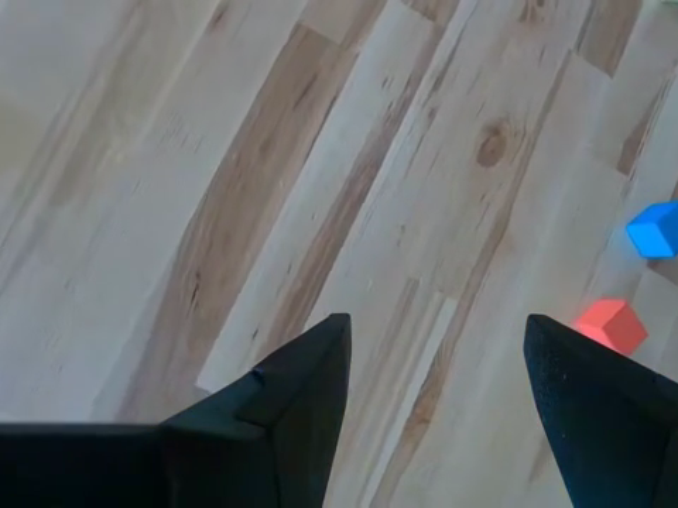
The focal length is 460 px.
Query: Drag the red-orange cube located at (609, 323) horizontally toward the nearest side edge of the frame. Which of its sides is at the front, left or right?
A) right
B) left
Result: A
Query: Scrolling through this picture from its lower end, which of the red-orange cube located at (609, 323) or the blue cube located at (663, 230) do you come across first?
A) the red-orange cube
B) the blue cube
Result: A
Query: After applying np.flipud to the image, which would appear higher, the blue cube located at (663, 230) or the red-orange cube located at (609, 323)?
A) the blue cube
B) the red-orange cube
Result: B
